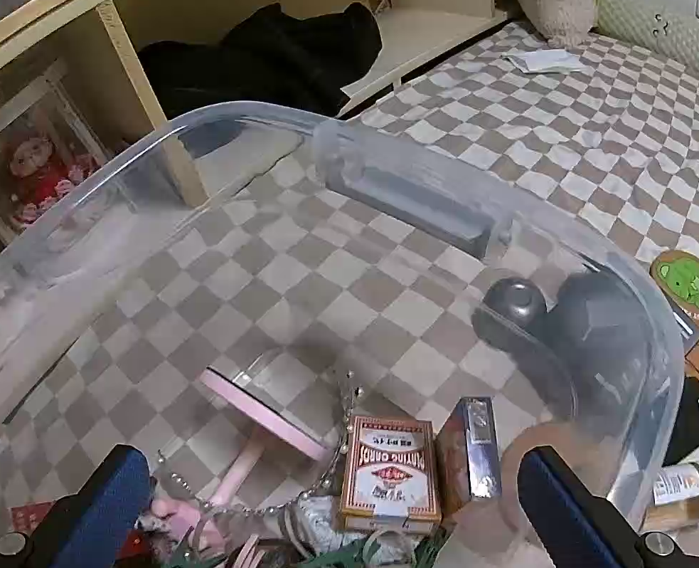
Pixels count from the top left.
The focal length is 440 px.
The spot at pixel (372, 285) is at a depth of 39.3 centimetres.
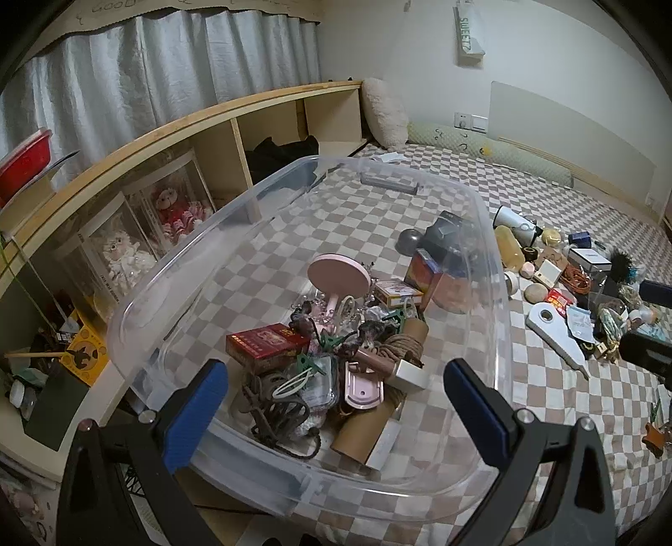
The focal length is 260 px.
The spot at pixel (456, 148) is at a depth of 96.8 centimetres.
